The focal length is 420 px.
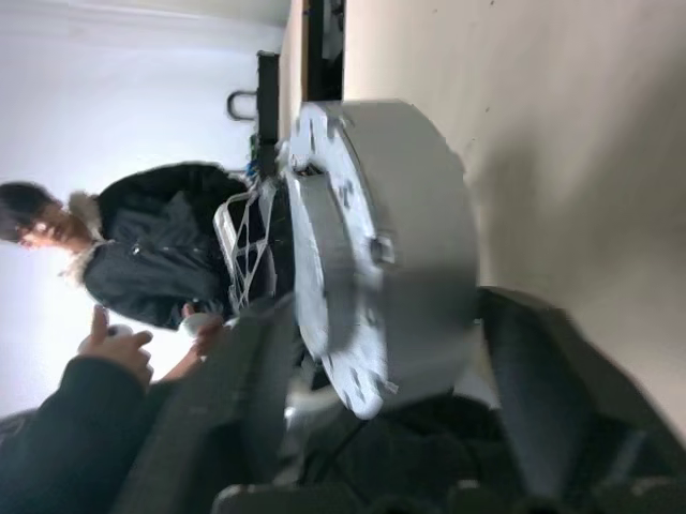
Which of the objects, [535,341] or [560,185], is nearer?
[535,341]

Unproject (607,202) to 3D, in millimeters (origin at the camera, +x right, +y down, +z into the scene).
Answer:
(94, -22, 148)

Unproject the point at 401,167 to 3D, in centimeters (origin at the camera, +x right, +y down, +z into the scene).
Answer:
(1.4, -2.2, 9.5)

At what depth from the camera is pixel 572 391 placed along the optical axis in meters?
0.073

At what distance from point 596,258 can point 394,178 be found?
0.334ft

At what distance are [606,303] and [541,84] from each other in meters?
0.097

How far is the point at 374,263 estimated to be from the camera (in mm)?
91

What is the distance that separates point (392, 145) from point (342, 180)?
14 mm

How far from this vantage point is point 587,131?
0.510 feet

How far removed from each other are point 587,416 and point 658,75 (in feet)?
0.386

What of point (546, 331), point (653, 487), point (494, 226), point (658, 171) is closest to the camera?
point (653, 487)

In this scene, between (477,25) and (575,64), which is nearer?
(575,64)

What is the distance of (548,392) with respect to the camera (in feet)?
0.259

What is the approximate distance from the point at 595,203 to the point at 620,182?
0.48 inches

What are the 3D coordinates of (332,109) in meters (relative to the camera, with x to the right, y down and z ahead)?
(-0.002, -0.039, 0.105)

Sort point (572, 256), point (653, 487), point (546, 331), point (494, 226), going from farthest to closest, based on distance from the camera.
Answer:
point (494, 226)
point (572, 256)
point (546, 331)
point (653, 487)

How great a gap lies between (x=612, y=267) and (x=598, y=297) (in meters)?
0.013

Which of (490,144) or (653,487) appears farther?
(490,144)

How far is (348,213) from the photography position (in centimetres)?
9.9

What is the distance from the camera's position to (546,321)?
0.080 metres

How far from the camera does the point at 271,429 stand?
81 mm

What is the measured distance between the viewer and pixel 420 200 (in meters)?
0.094

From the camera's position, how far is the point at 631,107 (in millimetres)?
138
